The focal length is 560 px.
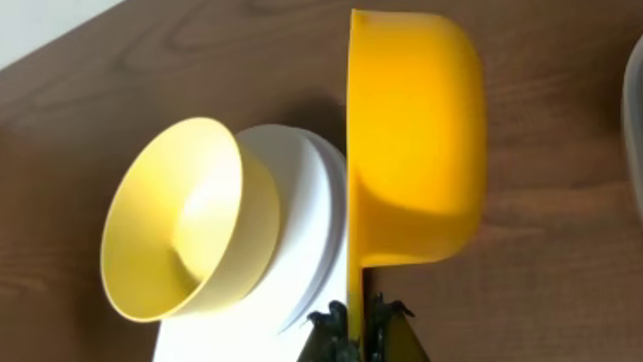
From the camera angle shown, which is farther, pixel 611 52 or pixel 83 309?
pixel 83 309

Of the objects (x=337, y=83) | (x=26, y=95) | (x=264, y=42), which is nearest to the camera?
(x=337, y=83)

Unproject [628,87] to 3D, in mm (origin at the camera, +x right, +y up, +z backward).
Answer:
(113, 34, -198)

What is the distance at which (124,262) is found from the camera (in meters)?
0.347

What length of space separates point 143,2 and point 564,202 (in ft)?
1.755

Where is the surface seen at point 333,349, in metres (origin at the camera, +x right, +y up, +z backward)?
(0.002, -0.023, -0.078)

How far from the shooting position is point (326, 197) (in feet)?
1.040

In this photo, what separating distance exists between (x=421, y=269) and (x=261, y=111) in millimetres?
197

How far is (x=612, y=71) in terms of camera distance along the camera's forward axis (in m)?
0.280

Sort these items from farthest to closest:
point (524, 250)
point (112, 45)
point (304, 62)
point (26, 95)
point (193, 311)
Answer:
point (26, 95) → point (112, 45) → point (304, 62) → point (193, 311) → point (524, 250)

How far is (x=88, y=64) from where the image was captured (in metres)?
0.667

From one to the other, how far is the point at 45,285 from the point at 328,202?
0.353m

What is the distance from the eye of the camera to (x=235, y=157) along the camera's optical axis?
32.7cm

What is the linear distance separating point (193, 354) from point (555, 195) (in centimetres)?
23.4

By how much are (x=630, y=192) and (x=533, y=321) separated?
0.248 feet

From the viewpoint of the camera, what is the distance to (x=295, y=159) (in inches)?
13.37

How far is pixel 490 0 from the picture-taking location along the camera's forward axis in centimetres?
34.5

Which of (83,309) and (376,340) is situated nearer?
(376,340)

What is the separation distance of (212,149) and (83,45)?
1.468 feet

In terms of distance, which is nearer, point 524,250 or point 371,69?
point 371,69

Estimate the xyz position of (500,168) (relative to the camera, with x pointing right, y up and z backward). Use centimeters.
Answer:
(9.7, 0.7, -29.9)

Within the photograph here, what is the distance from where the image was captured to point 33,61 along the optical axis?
0.782 m

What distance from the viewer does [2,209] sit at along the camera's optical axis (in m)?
0.661
